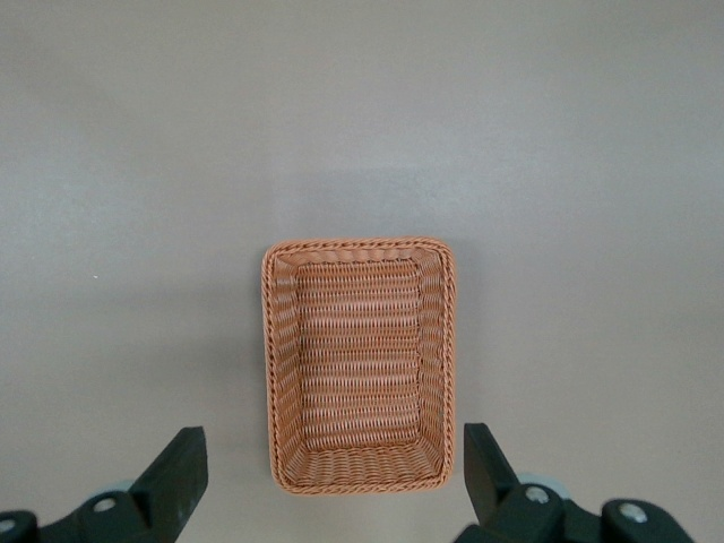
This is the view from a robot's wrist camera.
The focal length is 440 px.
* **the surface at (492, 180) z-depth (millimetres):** 606
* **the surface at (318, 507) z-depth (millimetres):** 649
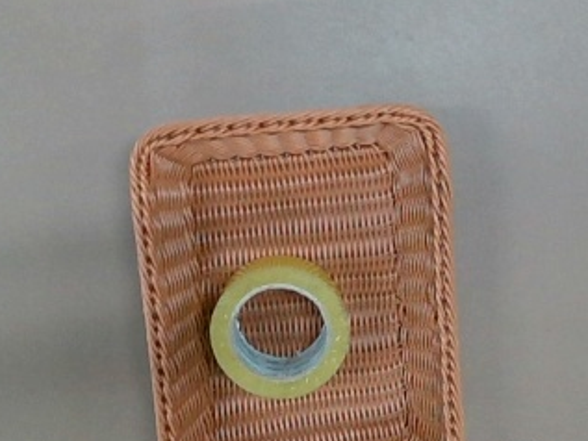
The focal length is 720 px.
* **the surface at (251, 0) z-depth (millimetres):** 596
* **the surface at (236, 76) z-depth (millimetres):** 605
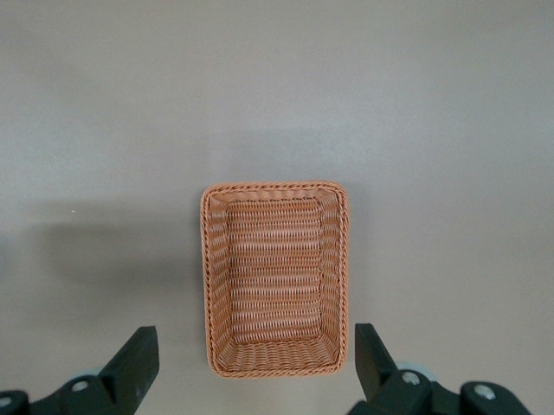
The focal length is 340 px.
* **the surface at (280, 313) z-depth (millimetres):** 636
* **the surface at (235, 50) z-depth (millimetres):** 587
